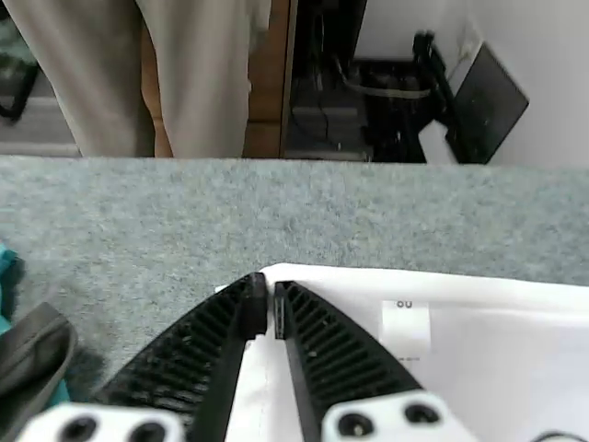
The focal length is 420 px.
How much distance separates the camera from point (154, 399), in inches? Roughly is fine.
3 inches.
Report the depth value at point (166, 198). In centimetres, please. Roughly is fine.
Approximately 34 centimetres.
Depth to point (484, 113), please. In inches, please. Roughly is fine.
Around 43 inches.
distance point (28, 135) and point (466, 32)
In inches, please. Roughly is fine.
Roughly 52 inches.
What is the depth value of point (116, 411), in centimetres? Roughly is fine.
Depth: 7 centimetres.
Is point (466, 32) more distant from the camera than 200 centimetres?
no
